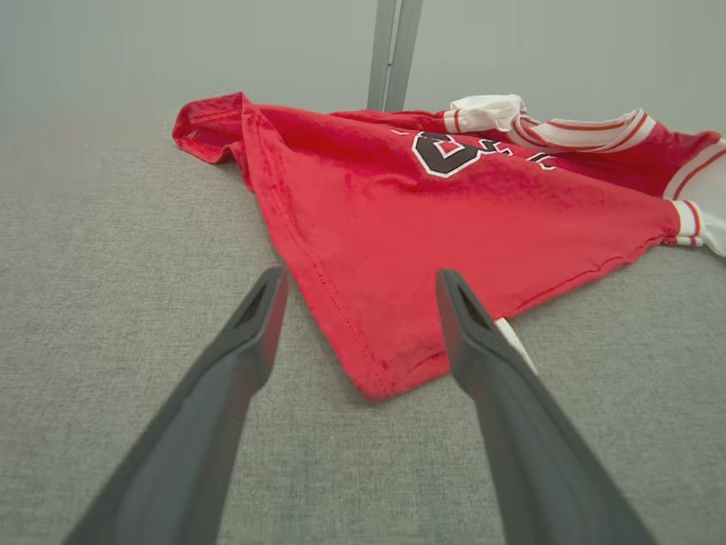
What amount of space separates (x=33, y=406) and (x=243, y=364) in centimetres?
14.3

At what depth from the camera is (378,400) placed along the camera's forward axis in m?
0.17

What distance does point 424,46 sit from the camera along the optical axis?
671 millimetres

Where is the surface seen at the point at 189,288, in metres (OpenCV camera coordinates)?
(-0.096, 0.008, 0.200)

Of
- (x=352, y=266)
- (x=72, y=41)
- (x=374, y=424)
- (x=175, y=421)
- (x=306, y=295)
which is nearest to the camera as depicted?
(x=175, y=421)

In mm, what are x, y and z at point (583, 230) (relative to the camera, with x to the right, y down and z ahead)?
(154, -30, 258)

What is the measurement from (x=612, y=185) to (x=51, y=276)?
0.39m

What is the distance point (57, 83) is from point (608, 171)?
89.7cm

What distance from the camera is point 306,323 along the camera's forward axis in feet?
0.63

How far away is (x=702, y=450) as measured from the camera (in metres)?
0.17

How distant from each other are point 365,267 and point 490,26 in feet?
2.22

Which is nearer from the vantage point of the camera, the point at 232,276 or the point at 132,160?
the point at 232,276

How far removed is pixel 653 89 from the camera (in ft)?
2.52

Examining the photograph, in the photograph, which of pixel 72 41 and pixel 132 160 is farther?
pixel 72 41

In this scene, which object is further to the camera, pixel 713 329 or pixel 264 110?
pixel 264 110

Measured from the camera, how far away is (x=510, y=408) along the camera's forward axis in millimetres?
69

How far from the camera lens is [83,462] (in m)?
0.14

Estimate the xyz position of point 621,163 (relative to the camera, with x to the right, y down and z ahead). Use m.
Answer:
(0.222, -0.093, 0.312)

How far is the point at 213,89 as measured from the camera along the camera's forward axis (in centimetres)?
67.9

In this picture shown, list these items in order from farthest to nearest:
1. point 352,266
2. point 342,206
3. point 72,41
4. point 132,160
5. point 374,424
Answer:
1. point 72,41
2. point 132,160
3. point 342,206
4. point 352,266
5. point 374,424

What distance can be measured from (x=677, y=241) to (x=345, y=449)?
0.28 meters

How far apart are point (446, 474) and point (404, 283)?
0.10 m

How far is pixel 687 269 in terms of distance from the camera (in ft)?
0.84
